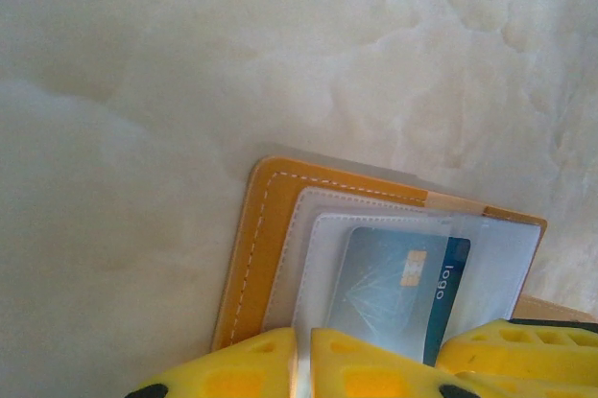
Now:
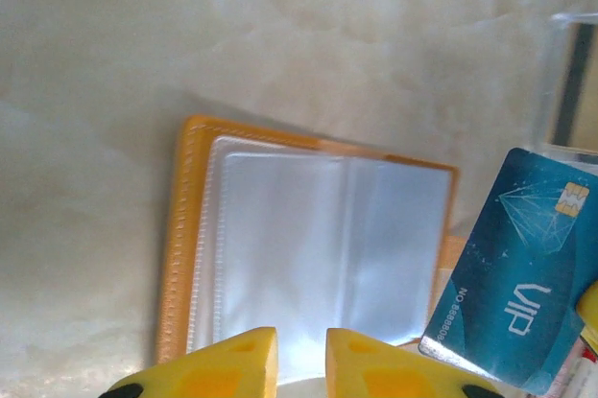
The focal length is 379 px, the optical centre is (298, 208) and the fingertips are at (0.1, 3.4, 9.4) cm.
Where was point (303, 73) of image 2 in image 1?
[456, 85]
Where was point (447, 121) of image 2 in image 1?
[560, 148]
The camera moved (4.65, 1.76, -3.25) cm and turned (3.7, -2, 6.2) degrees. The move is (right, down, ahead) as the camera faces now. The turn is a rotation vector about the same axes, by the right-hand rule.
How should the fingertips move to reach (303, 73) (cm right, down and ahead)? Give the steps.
In image 1: (456, 85)
Lens distortion: small
Corrected for the turn = (456, 85) rotated by (-3.7, 2, -6.2) degrees = (455, 93)
Disparity in x = 455 - 303 = 152 px
Pixels from centre = 455 - 298 = 157 px
Depth = (focal length × move right - pixels from centre × move ahead) / disparity = (379 × 4.65 - 157 × (-3.25)) / 152 = (1762.35 - (-510.25)) / 152 = 2272.6 / 152 = 15.0 cm
Right of the camera = (x - centre x) × depth / focal length = (303 - 298) × 15.0 / 379 = 0.2 cm
Down from the camera = (y - centre y) × depth / focal length = (73 - 208) × 15.0 / 379 = -5.3 cm
Offset = (right, down, depth) - fingertips = (0.2, -5.3, 15.0) - (0.1, 3.4, 9.4) = (0.1, -8.7, 5.6) cm
Between the fingers? no
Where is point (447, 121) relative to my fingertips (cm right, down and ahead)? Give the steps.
In image 1: (560, 148)
Lens distortion: small
Corrected for the turn = (560, 148) rotated by (-3.7, 2, -6.2) degrees = (570, 143)
Disparity in x = 570 - 447 = 123 px
Pixels from centre = 570 - 298 = 272 px
Depth = (focal length × move right - pixels from centre × move ahead) / disparity = (379 × 4.65 - 272 × (-3.25)) / 123 = (1762.35 - (-884)) / 123 = 2646.35 / 123 = 21.5 cm
Right of the camera = (x - centre x) × depth / focal length = (447 - 298) × 21.5 / 379 = 8.5 cm
Down from the camera = (y - centre y) × depth / focal length = (121 - 208) × 21.5 / 379 = -4.9 cm
Offset = (right, down, depth) - fingertips = (8.5, -4.9, 21.5) - (0.1, 3.4, 9.4) = (8.4, -8.3, 12.1) cm
Between the fingers? no
